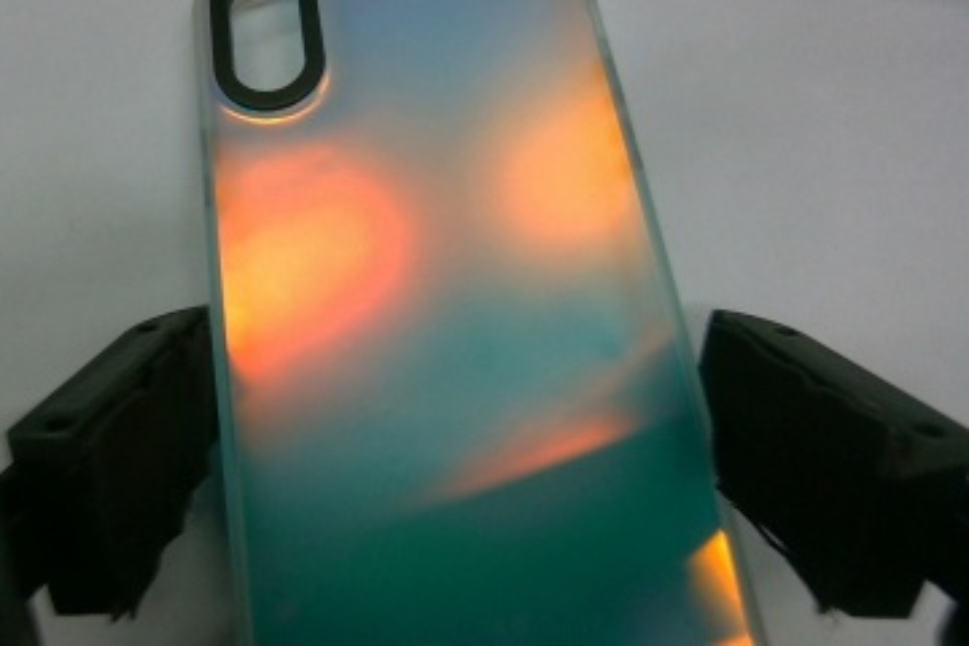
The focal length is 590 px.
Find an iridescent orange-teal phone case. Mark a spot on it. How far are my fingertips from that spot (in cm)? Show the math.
Where the fingertips would meet: at (451, 362), depth ≈ 11.4 cm
Iridescent orange-teal phone case: at (437, 270), depth ≈ 8.9 cm
Forward = object depth − fingertip depth = 8.9 − 11.4 = -2.5 cm
Right of the fingertips ≈ -0.4 cm
Down from the fingertips ≈ -1.6 cm
Total distance = √(forward² + right² + down²) = √((-2.5)² + (-0.4)² + (-1.6)²) = 3.0 cm
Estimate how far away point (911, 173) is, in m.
0.11
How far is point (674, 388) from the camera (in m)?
0.09
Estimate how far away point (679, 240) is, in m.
0.10
